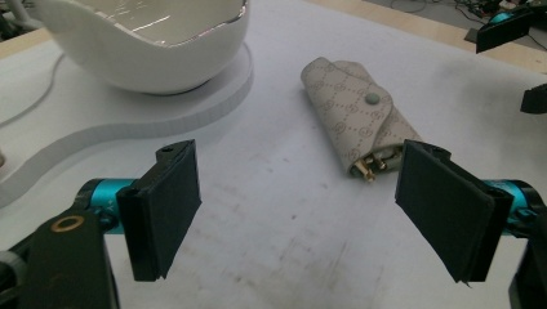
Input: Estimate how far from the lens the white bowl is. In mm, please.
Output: 158 millimeters.
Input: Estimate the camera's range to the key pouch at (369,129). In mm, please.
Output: 185 millimeters.
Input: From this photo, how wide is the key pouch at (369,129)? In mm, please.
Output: 53 millimeters.
